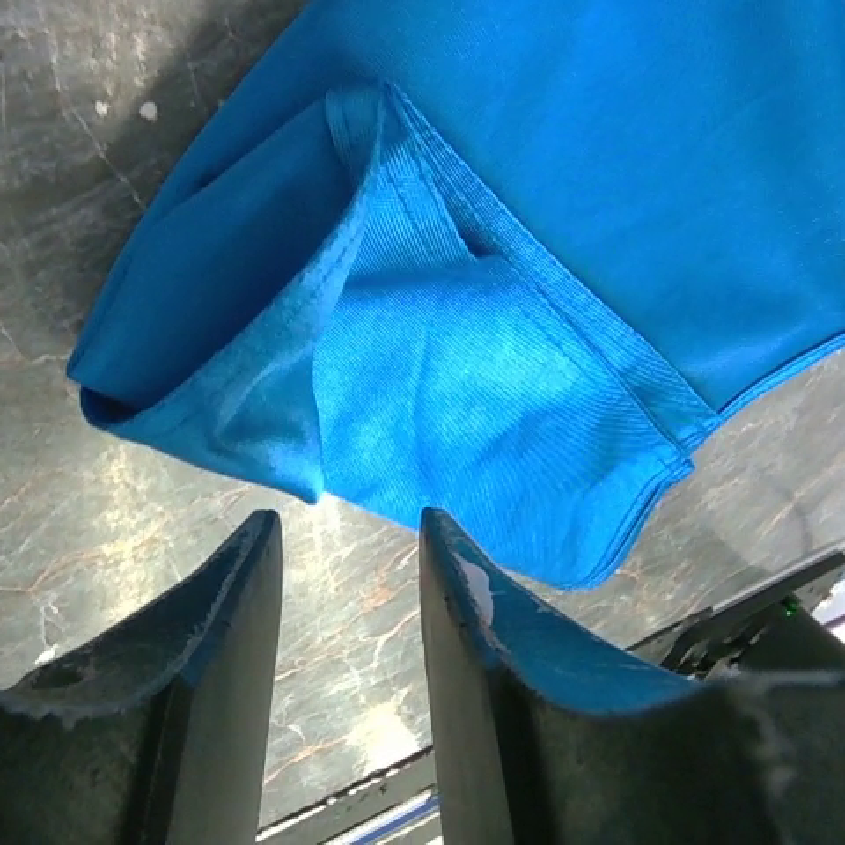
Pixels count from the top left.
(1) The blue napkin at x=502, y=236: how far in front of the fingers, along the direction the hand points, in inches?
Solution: 2.5 in or so.
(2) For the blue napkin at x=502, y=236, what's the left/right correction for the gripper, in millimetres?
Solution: Just about 35 mm to the right.
